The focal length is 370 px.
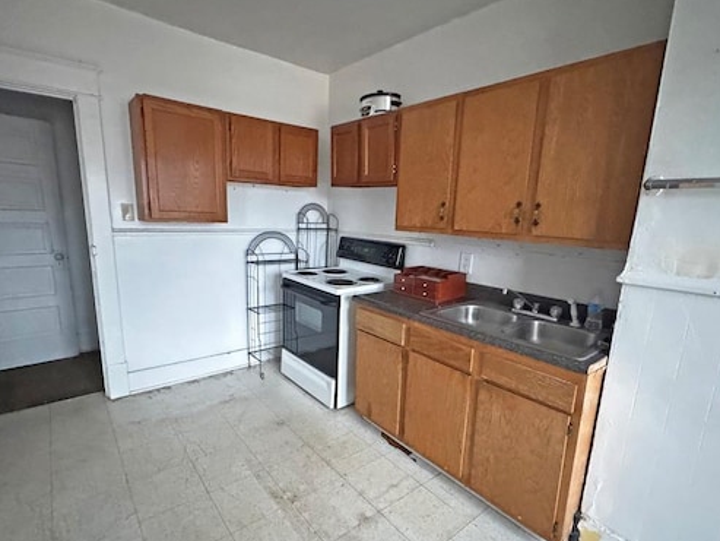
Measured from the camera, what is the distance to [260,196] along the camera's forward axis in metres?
3.25

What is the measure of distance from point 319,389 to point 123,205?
188 centimetres

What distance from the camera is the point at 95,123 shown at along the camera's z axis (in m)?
2.49

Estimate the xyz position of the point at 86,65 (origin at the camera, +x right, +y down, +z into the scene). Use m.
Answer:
(-1.70, -1.26, 2.43)

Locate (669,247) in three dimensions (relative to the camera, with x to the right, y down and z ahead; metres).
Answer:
(1.08, -0.07, 1.31)

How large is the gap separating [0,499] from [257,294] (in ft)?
6.62

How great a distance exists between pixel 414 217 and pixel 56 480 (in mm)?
2421

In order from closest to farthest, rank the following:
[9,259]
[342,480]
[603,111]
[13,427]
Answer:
1. [603,111]
2. [342,480]
3. [13,427]
4. [9,259]

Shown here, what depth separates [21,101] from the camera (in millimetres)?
3139

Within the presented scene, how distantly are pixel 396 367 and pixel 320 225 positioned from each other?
6.07 ft

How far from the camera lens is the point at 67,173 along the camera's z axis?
3349 millimetres

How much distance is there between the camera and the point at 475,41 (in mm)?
2339

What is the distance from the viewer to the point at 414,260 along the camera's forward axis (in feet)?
9.19

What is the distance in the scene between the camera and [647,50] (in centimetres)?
142

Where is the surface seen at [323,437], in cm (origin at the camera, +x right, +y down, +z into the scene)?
(-23, 108, 232)

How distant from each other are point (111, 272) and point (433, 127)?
7.69 feet

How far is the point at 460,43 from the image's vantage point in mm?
2415

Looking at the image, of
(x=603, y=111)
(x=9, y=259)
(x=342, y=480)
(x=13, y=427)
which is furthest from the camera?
(x=9, y=259)

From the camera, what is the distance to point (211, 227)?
3.03 m

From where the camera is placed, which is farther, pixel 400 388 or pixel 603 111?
pixel 400 388

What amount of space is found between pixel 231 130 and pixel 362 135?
0.96 metres

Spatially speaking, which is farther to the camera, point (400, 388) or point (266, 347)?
point (266, 347)

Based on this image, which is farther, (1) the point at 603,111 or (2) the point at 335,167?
(2) the point at 335,167
